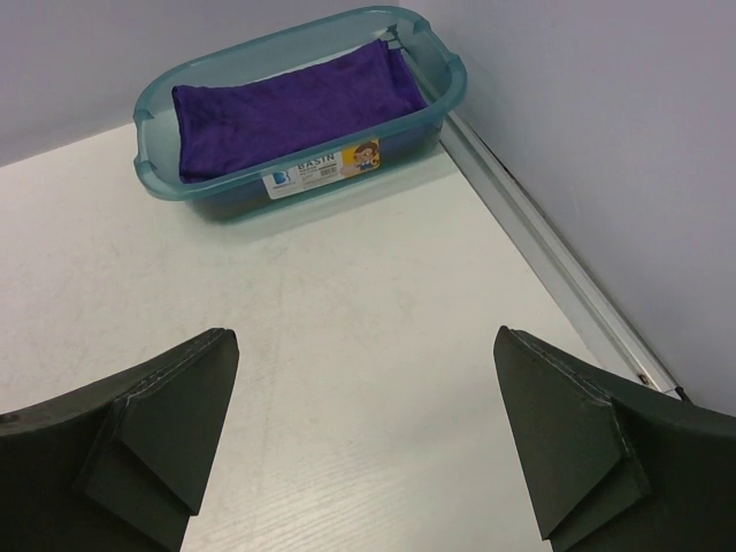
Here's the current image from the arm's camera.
The metal rail at x=552, y=266 or the teal tray at x=150, y=114: which one is farther away from the camera? Answer in a sentence. The teal tray, it's more distant.
How far off is the folded purple towel at x=288, y=110 from whoever took this picture? No need to be exact. Tell me briefly. Approximately 0.56m.
Could you estimate how far the surface at x=636, y=38 is from the camera? No need to be exact. Tell me briefly. Maybe 0.31m.
Give an estimate of the distance between the teal tray at x=150, y=114 and the folded purple towel at x=288, y=110. No need to be exact. Answer in a sentence. I get 0.16m.
